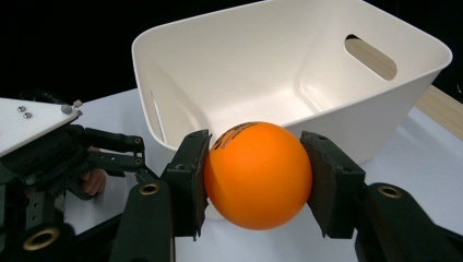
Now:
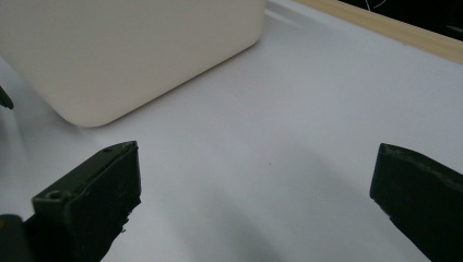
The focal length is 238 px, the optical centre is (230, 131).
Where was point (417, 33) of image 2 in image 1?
out of view
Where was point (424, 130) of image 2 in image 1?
out of view
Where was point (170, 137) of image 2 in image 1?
[276, 250]
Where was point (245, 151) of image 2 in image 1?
out of view
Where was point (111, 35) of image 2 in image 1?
hidden
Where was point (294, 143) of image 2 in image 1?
out of view
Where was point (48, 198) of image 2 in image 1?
on the gripper
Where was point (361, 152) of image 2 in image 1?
out of view
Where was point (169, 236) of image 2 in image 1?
out of view
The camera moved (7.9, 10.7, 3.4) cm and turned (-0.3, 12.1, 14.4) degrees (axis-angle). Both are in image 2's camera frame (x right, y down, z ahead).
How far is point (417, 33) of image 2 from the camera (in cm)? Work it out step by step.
Match in image 1: out of view, so can't triangulate
Depth by eye ≈ 29.9 cm
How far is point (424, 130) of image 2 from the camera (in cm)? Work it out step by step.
Match in image 1: out of view, so can't triangulate
Depth by eye ≈ 20.1 cm
